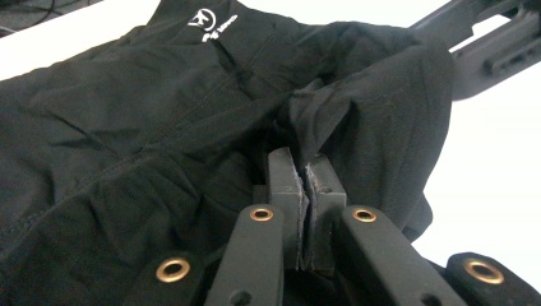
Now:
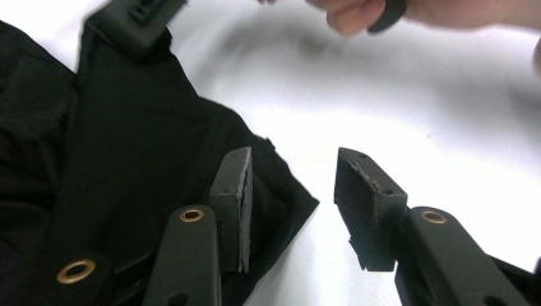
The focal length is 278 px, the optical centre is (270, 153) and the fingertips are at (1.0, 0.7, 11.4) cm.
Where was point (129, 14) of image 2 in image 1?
[484, 65]
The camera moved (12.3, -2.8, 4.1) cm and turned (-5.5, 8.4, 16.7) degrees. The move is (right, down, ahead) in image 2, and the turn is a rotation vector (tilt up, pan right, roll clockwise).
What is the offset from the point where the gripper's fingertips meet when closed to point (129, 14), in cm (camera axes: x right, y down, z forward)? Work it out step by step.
Same point in image 1: (484, 65)
Lens distortion: small
With the camera's turn undone = (484, 65) rotated by (5.5, -8.4, -16.7) degrees = (398, -6)
Disparity in x = 398 - 129 = 269 px
Pixels from centre = 398 - 270 = 128 px
Depth = (focal length · move right - pixels from centre · move ahead) / disparity = (278 · 12.3 - 128 · 4.1) / 269 = (3419.4 - 524.8) / 269 = 2894.6 / 269 = 10.8 cm
Right of the camera = (x - centre x) · depth / focal length = (129 - 270) · 10.8 / 278 = -5.5 cm
Down from the camera = (y - centre y) · depth / focal length = (14 - 153) · 10.8 / 278 = -5.4 cm
From the fingertips = (right, down, depth) - fingertips = (-5.5, -5.4, 10.8) - (1.0, 0.7, 11.4) = (-6.5, -6.1, -0.6) cm
If I closed now, would that point be between the fingertips? no
